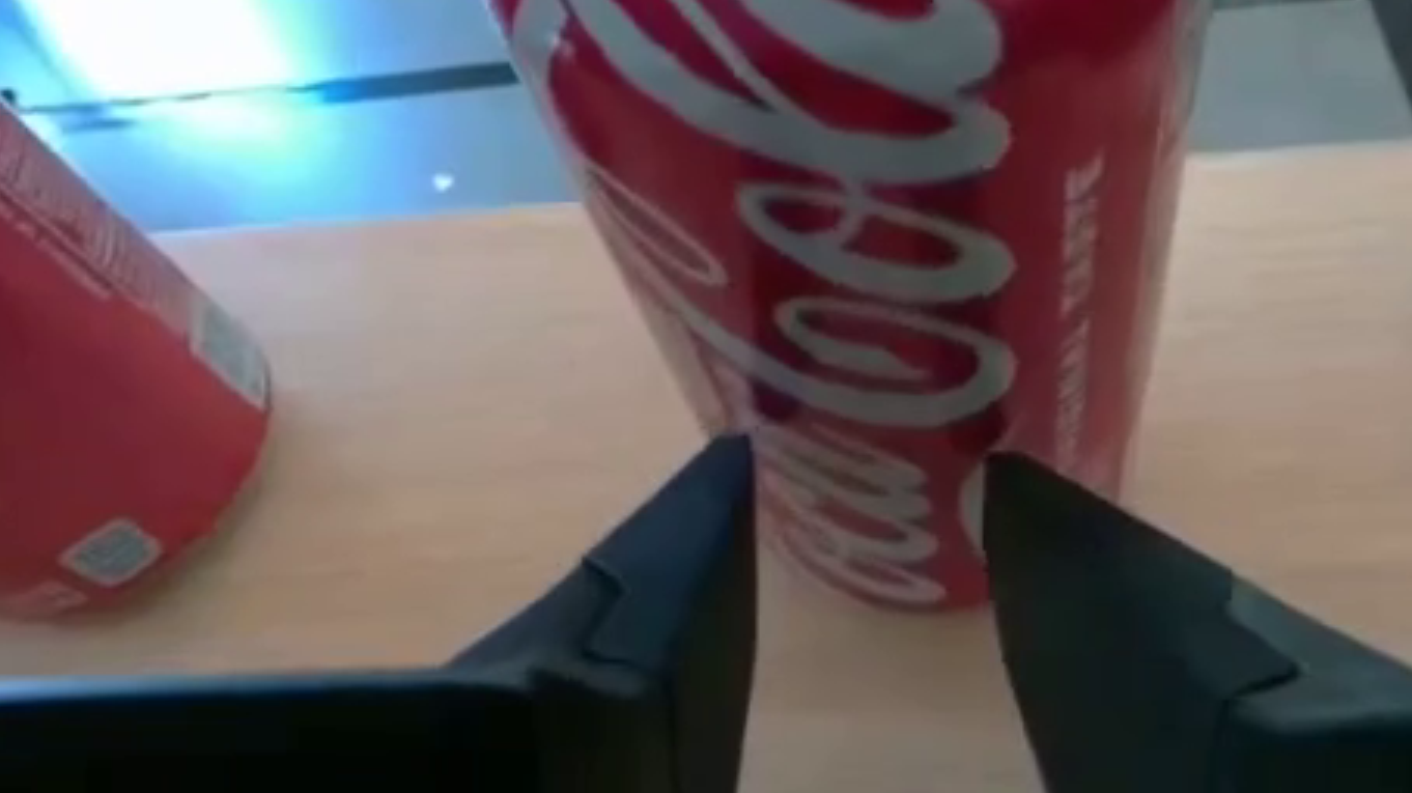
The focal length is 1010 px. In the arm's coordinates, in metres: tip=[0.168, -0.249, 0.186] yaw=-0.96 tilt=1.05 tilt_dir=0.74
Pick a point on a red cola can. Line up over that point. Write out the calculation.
Red cola can: at (863, 160)
Going straight down, the gripper lands at: (898, 490)
Offset right in the image ~ 0.004 m
Offset up in the image ~ 0.001 m
Image right, in the arm's axes = (cos(yaw), sin(yaw)) = (cos(-0.96), sin(-0.96)) = (0.574, -0.819)
Image up, in the arm's axes = (-sin(yaw), cos(yaw)) = (0.819, 0.574)
Move = offset right * image right + offset up * image up = 0.004 * (0.574, -0.819) + 0.001 * (0.819, 0.574) = (0.003, -0.003) m
Target = tip + move = (0.168, -0.249) + (0.003, -0.003) = (0.171, -0.252) m
Length of the move = sqrt(0.003**2 + (-0.003)**2) = 0.004 m
Lined up to begin with (within 0.02 m)? 0.004 < 0.02, so yes
